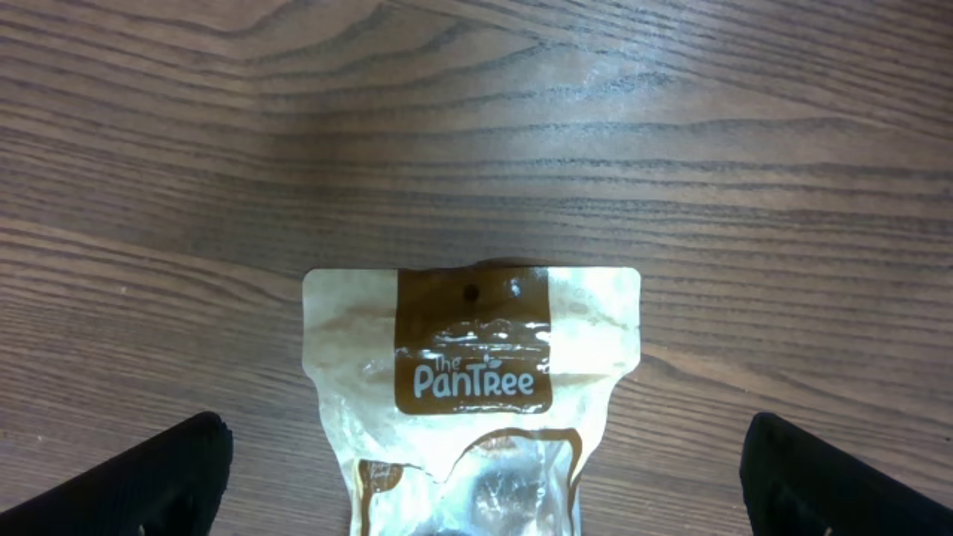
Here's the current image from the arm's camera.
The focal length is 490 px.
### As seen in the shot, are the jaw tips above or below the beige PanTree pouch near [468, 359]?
Below

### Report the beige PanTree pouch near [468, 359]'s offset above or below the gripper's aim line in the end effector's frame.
Down: 5.7 cm

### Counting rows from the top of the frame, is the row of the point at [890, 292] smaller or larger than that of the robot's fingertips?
Smaller

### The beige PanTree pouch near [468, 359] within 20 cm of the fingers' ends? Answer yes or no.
Yes

